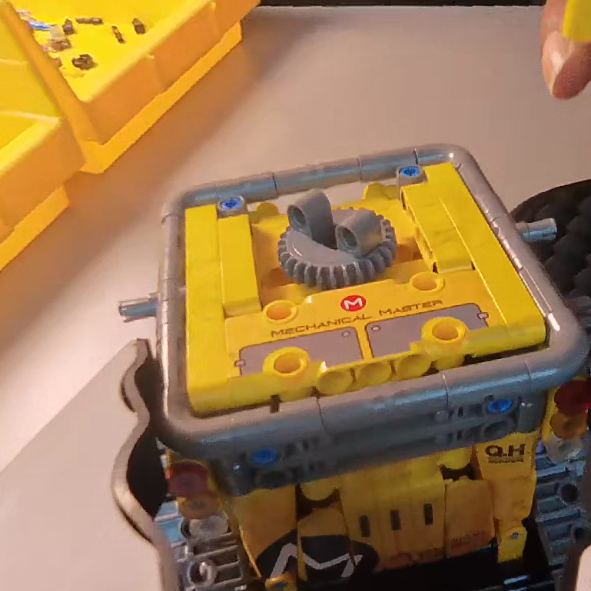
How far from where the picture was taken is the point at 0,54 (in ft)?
1.161

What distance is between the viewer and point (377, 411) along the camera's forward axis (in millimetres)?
113

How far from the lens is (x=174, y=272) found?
15.0 cm

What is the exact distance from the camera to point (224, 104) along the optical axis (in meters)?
0.465

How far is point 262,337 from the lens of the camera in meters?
0.127

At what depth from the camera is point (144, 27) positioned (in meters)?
0.552

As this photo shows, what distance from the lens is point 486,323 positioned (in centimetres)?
12.0

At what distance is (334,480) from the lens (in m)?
0.135

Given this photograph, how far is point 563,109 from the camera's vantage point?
40.3 cm
